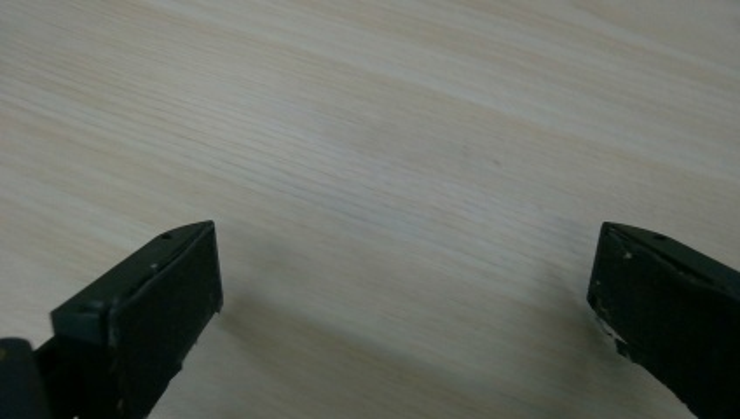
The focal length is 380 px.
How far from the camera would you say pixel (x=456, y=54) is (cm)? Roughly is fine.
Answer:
13 cm.
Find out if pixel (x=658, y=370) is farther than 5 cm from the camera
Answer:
Yes.
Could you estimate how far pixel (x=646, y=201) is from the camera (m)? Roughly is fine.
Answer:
0.11 m.
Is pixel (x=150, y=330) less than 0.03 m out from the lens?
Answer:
No.
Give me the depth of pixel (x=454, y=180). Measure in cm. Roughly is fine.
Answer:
11 cm.
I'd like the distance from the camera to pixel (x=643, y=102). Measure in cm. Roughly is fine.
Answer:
12 cm.
